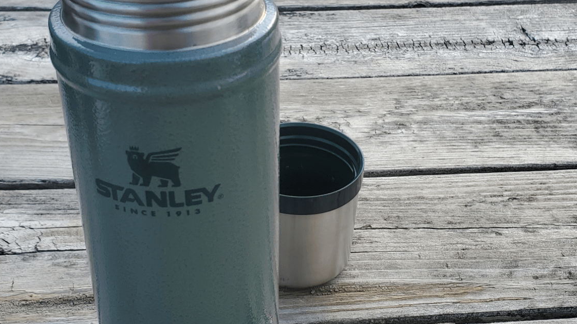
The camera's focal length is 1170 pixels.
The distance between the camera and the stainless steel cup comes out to 59.2 cm.
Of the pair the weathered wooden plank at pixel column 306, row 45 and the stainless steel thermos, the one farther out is the weathered wooden plank.
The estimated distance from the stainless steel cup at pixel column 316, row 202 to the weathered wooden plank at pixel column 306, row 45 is 29.8 cm.
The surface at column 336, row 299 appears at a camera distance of 63.1 cm.
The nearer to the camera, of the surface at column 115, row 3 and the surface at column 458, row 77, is the surface at column 115, row 3.
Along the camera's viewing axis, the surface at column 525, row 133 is 76.7 cm out.
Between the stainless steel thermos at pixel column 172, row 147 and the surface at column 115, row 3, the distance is 5.7 cm.
